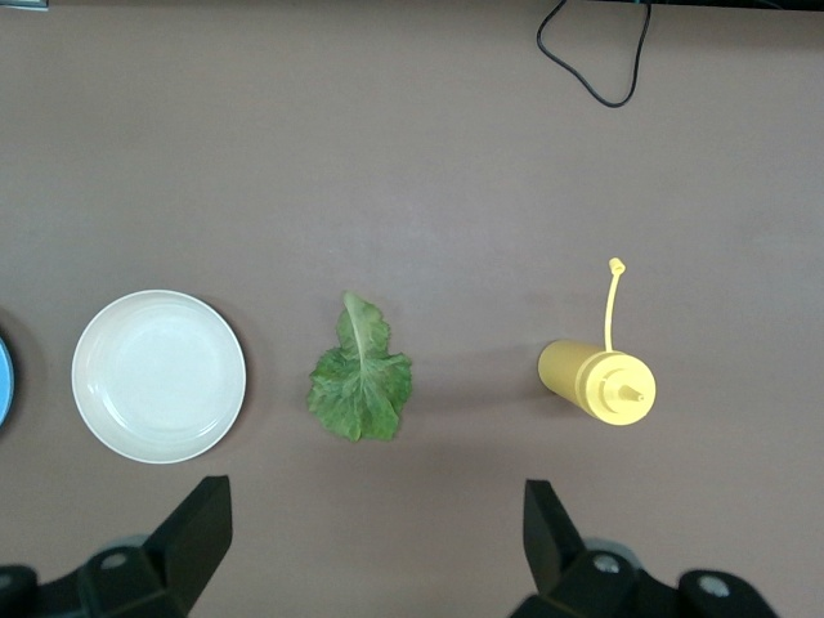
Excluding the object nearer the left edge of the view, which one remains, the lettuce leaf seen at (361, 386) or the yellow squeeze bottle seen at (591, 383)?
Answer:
the yellow squeeze bottle
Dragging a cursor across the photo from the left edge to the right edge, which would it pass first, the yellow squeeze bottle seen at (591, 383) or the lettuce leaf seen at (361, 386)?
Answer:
the lettuce leaf
